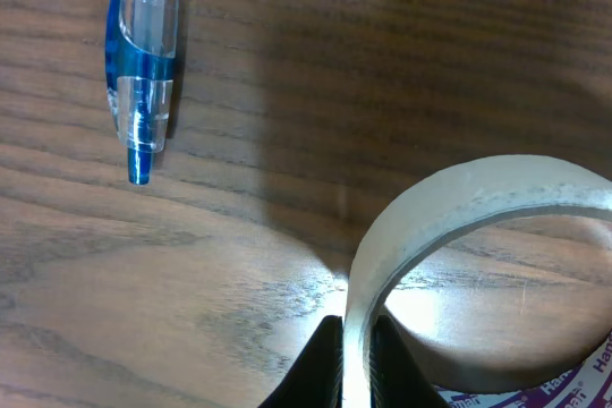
Input: fingers -> the blue pen located at <141, 40>: lateral, vertical, depth? No need to be exact.
Output: 5 centimeters left, 7 centimeters up, 2 centimeters forward.
